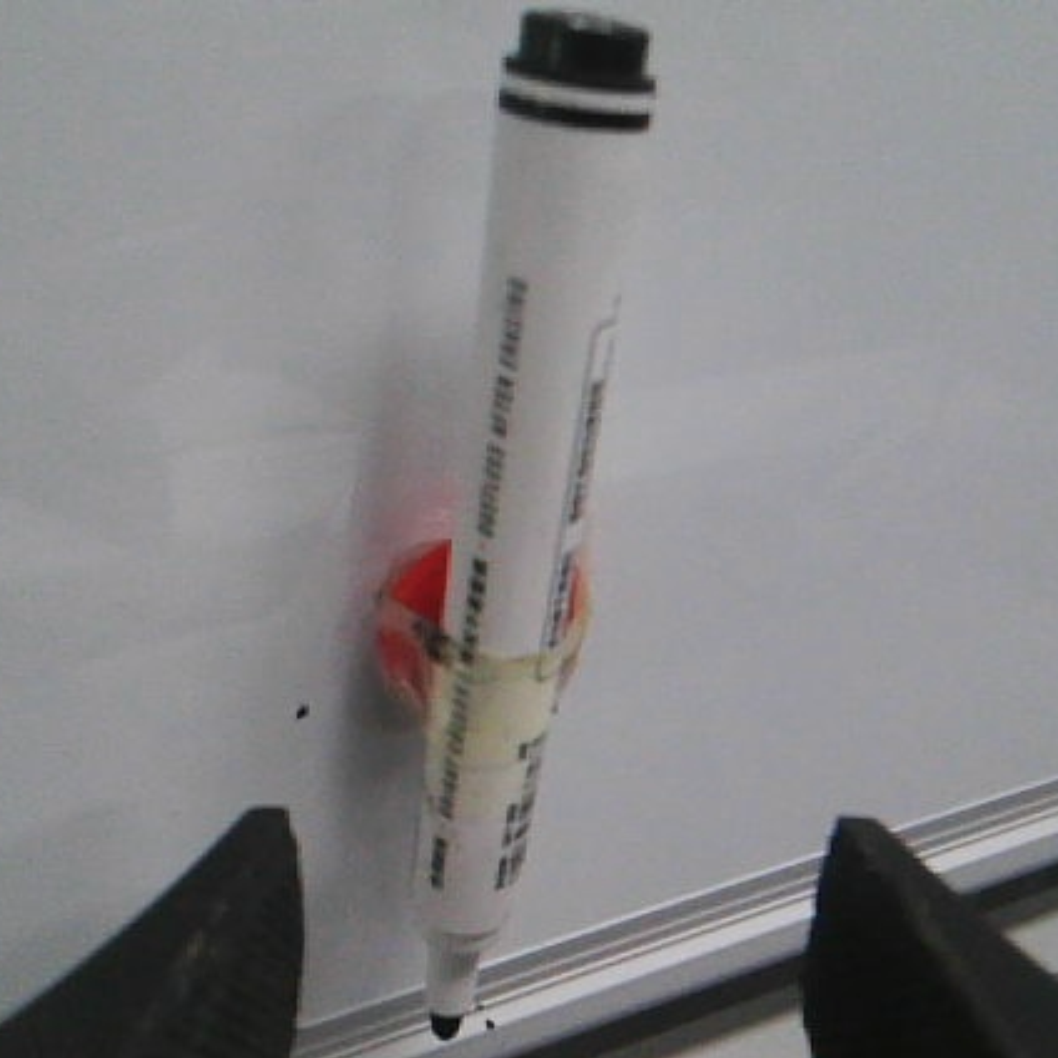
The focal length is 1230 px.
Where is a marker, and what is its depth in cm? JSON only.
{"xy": [575, 86], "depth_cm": 11.8}
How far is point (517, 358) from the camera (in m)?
0.13
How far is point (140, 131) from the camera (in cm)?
12.6
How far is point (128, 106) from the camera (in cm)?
12.5
